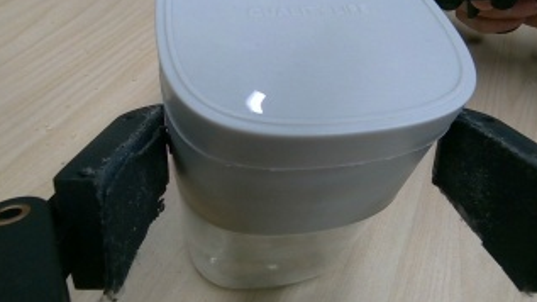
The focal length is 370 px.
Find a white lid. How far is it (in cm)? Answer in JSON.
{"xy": [315, 60], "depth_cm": 7.4}
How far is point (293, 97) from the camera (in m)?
0.067
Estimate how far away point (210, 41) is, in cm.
7.4
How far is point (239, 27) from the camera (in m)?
0.077
